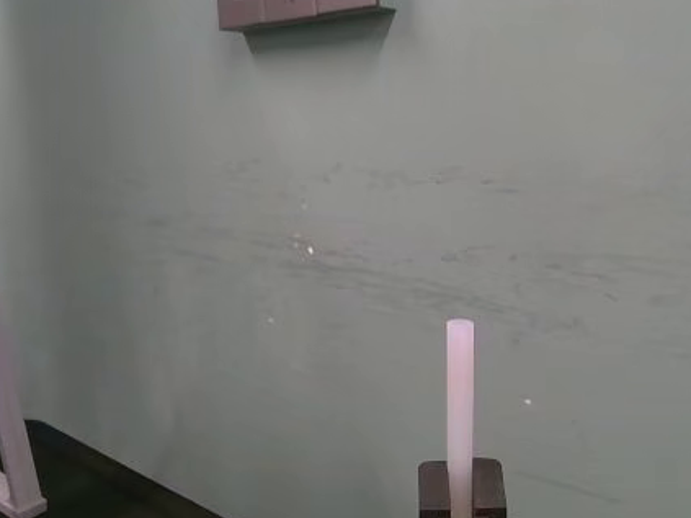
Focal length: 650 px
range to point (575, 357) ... 64.3 cm
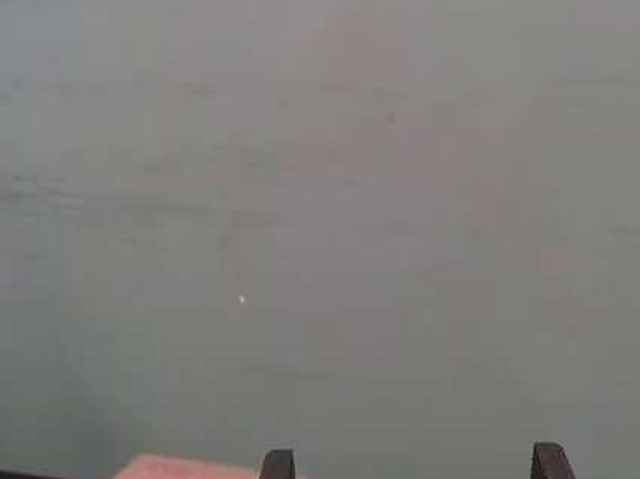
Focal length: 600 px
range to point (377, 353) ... 66.0 cm
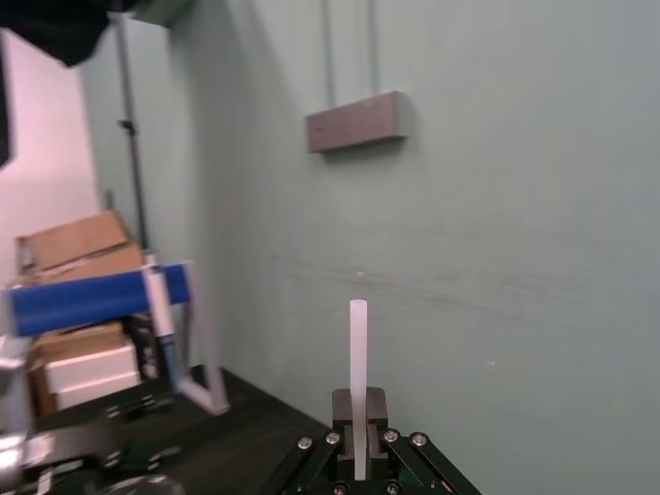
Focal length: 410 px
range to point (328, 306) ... 104.6 cm
